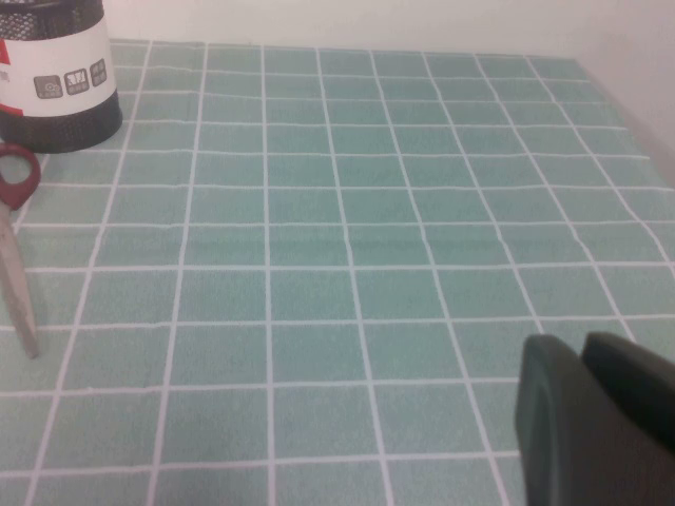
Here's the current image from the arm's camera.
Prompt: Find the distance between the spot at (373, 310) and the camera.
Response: I'd estimate 346 mm.

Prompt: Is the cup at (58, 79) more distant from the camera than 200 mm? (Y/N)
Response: Y

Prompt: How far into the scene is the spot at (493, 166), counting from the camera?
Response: Maybe 458 mm.

